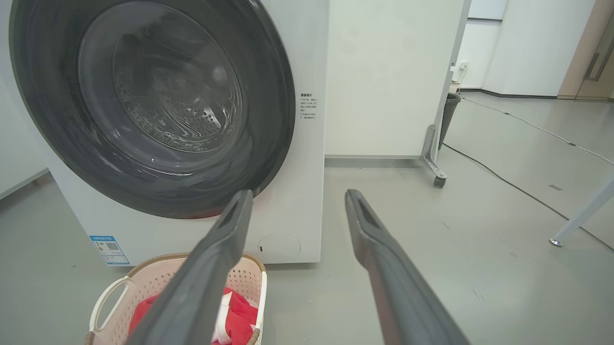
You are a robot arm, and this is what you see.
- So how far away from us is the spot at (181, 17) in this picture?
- 36.5 cm
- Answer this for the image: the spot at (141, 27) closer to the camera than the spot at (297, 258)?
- Yep
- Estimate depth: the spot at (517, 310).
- 55.6 cm
